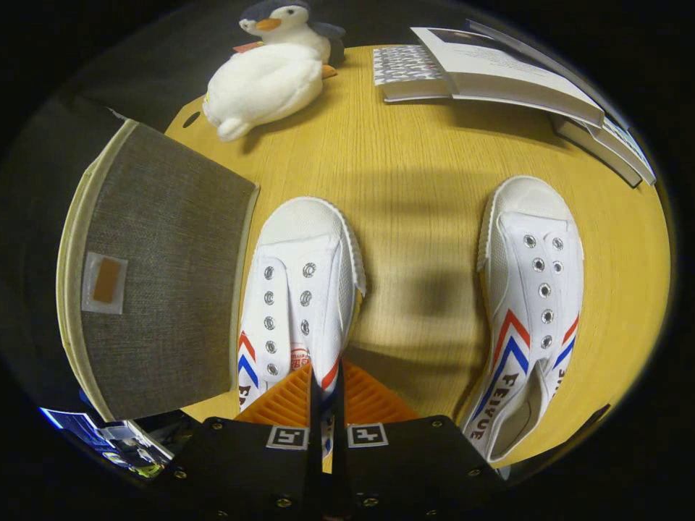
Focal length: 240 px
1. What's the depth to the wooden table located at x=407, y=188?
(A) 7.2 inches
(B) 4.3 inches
A
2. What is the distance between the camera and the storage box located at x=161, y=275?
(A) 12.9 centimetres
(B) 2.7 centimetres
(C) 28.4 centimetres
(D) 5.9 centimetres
A
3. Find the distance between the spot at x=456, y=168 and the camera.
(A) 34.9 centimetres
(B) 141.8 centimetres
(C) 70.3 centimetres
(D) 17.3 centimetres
D
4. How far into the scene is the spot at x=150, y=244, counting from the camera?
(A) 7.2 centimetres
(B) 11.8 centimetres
B
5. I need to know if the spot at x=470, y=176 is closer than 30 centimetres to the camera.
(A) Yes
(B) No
A
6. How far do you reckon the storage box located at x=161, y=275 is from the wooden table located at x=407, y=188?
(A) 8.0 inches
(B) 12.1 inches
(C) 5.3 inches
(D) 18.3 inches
A
